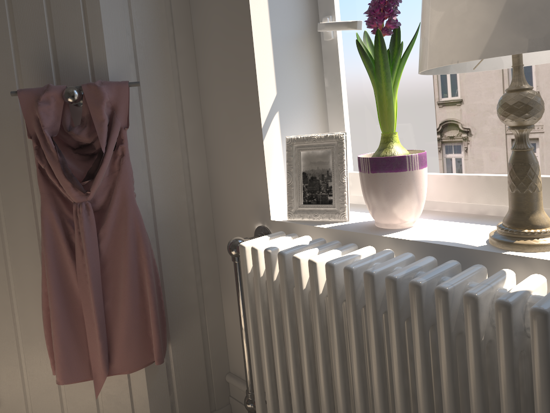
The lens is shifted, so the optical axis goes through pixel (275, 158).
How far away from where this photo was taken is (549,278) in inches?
30.4

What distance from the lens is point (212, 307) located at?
4.98 feet

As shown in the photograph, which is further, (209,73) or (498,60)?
(209,73)

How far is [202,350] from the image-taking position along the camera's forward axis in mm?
1495

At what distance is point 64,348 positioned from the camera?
1281 millimetres

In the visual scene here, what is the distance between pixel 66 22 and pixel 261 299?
0.91 metres

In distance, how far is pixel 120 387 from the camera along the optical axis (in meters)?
1.38

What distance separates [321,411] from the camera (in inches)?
39.1

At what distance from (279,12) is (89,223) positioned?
2.56ft

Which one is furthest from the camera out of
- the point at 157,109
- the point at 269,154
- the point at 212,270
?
the point at 212,270

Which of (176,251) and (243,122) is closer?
(243,122)

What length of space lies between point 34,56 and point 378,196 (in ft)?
3.29

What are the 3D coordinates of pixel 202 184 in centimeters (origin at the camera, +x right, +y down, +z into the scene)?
(-23, 8, 150)

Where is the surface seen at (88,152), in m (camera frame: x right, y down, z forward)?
(-0.51, -0.02, 1.31)

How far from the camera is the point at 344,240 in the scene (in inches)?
43.5

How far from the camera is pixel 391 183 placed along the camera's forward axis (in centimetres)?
104

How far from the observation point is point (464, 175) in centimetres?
112

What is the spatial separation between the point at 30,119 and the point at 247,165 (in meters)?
0.59

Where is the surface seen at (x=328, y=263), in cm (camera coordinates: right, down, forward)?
(11, 20, 92)

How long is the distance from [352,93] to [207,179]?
0.53 meters

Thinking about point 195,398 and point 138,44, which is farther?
point 195,398

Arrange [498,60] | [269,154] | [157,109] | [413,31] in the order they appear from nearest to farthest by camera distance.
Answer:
1. [498,60]
2. [413,31]
3. [269,154]
4. [157,109]

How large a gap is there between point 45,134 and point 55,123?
4 cm
